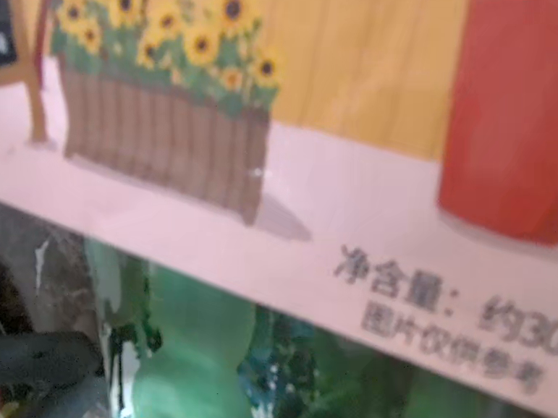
Operator: Does the orange-pink shop-print packet @ (347,28) fall at a range of less than 2.7 cm from the camera? Format: JSON
Robot: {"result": false}
Operator: Along the viewing direction, how far away is the spot at (51,291)? Answer in centimetres. Format: JSON
Robot: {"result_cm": 12.6}
Operator: distance from camera to the spot at (374,133)? Answer in centimetres. Format: JSON
Robot: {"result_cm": 6.5}
Operator: Need depth of the spot at (307,51) from the camera. Answer in centimetres. Format: JSON
Robot: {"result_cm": 6.7}
Operator: Range to the spot at (376,100)? Answer in centimetres. Format: JSON
Robot: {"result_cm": 6.5}
Operator: What is the distance between the camera and the spot at (388,55)? Answer in centimetres. Format: JSON
Robot: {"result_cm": 6.3}
Operator: i need the depth for the spot at (464,133)
Answer in centimetres. Format: JSON
Robot: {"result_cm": 6.2}
Operator: Checking: how far is the spot at (272,86) from my camera right now? Answer in centimetres. Format: JSON
Robot: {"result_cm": 6.9}
